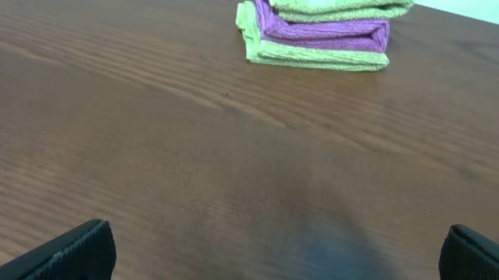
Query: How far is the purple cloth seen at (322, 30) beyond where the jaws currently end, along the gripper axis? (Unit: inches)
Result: 11.7 inches.
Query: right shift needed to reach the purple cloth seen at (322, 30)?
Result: Yes.
